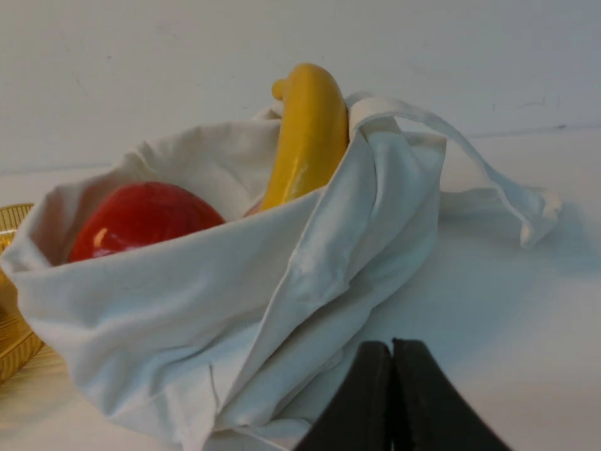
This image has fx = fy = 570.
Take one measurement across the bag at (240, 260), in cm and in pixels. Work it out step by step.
Actual size ≈ 22.5 cm
Endpoints: (83, 393), (420, 109)
Size in pixels = √((420 − 83)² + (393 − 109)²) = 441 px
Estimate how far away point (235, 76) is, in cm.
57.1
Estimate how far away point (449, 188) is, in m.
0.489
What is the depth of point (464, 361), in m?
0.323
